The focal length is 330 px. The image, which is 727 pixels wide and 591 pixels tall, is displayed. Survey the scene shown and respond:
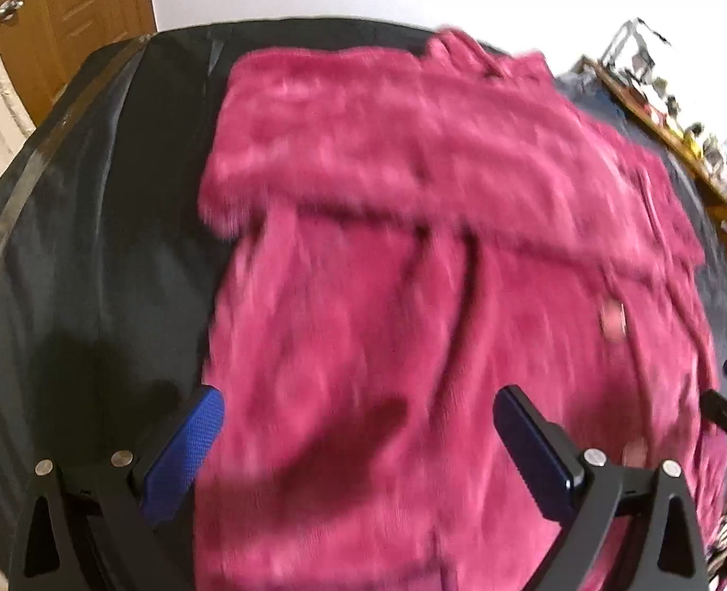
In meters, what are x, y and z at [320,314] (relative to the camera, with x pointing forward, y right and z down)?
(0.148, -0.020, 0.009)

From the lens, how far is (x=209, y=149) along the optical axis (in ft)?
0.640

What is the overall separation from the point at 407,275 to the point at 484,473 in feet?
0.337

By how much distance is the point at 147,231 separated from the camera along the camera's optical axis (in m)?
0.166

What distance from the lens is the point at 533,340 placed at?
15.2 centimetres

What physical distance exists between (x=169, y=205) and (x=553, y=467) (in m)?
0.227

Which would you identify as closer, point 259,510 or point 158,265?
point 259,510

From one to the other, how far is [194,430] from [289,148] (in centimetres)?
14.1

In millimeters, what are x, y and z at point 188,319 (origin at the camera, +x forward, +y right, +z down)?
(150, -90, 13)

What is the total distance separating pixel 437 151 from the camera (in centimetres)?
16.4

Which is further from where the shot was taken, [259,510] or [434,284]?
[434,284]

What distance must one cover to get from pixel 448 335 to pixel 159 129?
0.263 m

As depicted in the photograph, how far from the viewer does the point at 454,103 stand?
0.176 m

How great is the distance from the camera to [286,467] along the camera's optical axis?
0.401 feet

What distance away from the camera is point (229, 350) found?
13.4 cm

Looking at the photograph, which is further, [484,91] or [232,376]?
[484,91]

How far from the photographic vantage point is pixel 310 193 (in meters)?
0.156

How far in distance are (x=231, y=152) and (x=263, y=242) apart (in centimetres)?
5.8

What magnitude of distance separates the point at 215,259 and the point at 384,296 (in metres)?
0.093

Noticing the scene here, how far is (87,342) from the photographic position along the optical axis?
0.136 m

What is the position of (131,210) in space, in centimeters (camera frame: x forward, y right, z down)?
(17.0, -15.4, -5.6)
